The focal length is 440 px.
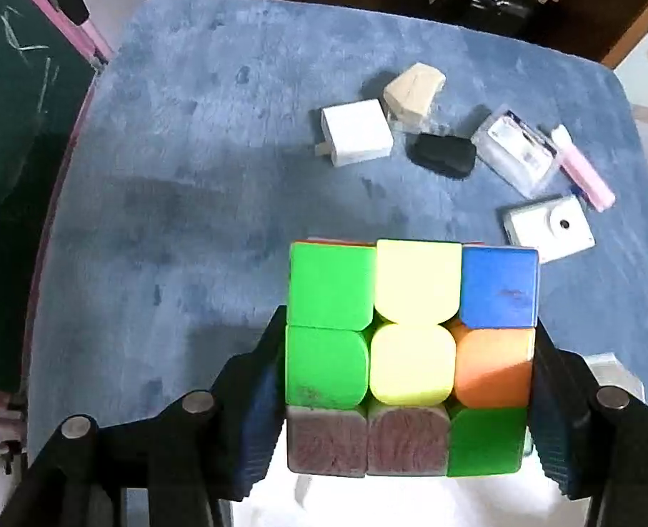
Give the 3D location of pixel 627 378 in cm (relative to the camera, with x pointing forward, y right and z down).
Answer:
(29.0, 24.1, 10.5)

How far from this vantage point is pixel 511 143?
1.278 feet

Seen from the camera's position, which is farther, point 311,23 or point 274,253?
point 311,23

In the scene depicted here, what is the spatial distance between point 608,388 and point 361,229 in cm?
32.3

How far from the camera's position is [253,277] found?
37.3cm

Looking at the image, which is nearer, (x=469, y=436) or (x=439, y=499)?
(x=469, y=436)

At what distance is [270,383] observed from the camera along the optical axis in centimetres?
9.4

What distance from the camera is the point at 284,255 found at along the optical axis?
37.9 cm

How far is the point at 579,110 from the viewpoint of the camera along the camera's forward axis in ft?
1.47

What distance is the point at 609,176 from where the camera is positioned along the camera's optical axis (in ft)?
1.40

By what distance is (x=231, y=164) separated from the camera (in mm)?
398

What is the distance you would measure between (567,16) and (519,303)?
42.89 inches

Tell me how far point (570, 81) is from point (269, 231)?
0.42 meters

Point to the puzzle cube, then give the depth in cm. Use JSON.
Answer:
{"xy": [411, 355], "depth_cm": 9.2}

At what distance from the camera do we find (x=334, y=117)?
1.273ft

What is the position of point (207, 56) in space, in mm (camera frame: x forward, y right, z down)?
(428, -134, -218)

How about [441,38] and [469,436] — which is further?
[441,38]

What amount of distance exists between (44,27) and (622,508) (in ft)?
2.21
